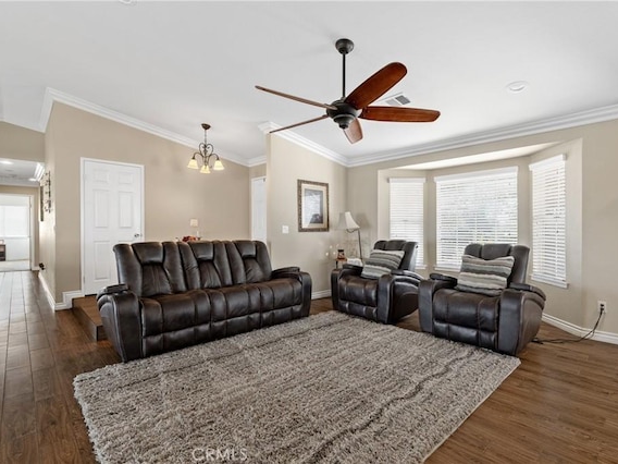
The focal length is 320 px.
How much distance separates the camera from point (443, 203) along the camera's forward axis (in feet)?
17.7

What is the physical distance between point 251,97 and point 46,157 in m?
4.41

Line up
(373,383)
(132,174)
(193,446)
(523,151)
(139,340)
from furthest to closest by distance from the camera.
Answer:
(132,174)
(523,151)
(139,340)
(373,383)
(193,446)

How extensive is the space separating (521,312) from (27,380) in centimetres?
409

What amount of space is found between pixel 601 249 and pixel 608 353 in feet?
3.55

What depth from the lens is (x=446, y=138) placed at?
4.66 metres

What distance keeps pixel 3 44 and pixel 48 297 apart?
12.7 ft

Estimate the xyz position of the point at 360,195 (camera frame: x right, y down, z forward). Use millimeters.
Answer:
(972, -684, 5930)

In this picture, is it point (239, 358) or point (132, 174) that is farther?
point (132, 174)

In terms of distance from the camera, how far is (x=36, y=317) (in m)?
4.24

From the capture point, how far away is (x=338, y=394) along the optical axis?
2.19 meters

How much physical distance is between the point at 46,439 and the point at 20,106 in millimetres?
5406

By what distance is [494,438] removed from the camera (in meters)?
1.77

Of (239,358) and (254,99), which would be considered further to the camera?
(254,99)

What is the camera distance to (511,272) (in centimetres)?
341

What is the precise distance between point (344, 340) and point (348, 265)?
1.51 meters

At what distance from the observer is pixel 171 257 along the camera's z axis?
11.6ft

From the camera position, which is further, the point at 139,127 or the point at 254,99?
the point at 139,127

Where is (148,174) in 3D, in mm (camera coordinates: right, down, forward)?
(-2860, -1018, 5644)

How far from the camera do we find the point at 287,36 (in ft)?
8.84

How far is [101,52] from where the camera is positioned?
3.37 metres

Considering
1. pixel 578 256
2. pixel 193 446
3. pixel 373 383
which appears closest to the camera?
pixel 193 446

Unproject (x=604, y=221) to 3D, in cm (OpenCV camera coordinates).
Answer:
(319, -11, 339)
